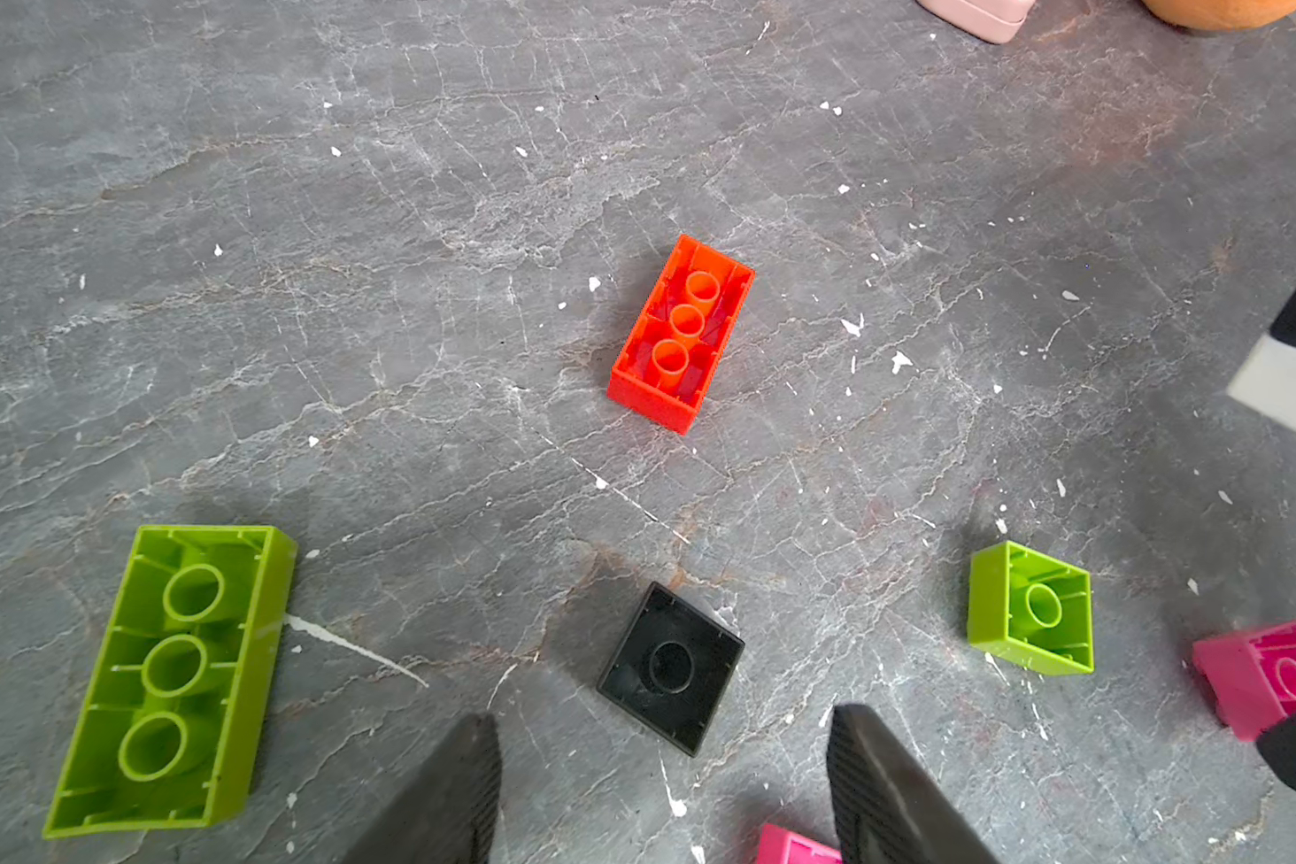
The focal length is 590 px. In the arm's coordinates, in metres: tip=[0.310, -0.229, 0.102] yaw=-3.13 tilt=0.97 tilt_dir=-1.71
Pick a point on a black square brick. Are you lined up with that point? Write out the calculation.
Black square brick: at (670, 668)
Where the gripper would land if lowered straight down: (602, 750)
Offset right in the image ≈ 0.016 m
Offset up in the image ≈ 0.019 m
Image right, in the arm's axes = (cos(yaw), sin(yaw)) = (cos(-3.13), sin(-3.13)) = (-1.000, -0.012)
Image up, in the arm's axes = (-sin(yaw), cos(yaw)) = (0.012, -1.000)
Move = offset right · image right + offset up · image up = 0.016 · (-1.000, -0.012) + 0.019 · (0.012, -1.000) = (-0.016, -0.019) m
Goal = tip + move = (0.310, -0.229) + (-0.016, -0.019) = (0.294, -0.248) m
Distance to move = √((-0.016)² + (-0.019)²) = 0.025 m
Lined up (within 0.02 m)? 0.025 ≥ 0.02, so no
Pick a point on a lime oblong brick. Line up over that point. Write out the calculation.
Lime oblong brick: at (173, 677)
Where the gripper would land if lowered straight down: (602, 750)
Offset right in the image ≈ -0.110 m
Offset up in the image ≈ 0.015 m
Image right, in the arm's axes = (cos(yaw), sin(yaw)) = (cos(-3.13), sin(-3.13)) = (-1.000, -0.012)
Image up, in the arm's axes = (-sin(yaw), cos(yaw)) = (0.012, -1.000)
Move = offset right · image right + offset up · image up = -0.110 · (-1.000, -0.012) + 0.015 · (0.012, -1.000) = (0.110, -0.014) m
Goal = tip + move = (0.310, -0.229) + (0.110, -0.014) = (0.420, -0.243) m
Distance to move = √(0.110² + (-0.014)²) = 0.111 m
Already lined up (within 0.02 m)? 0.111 ≥ 0.02, so no
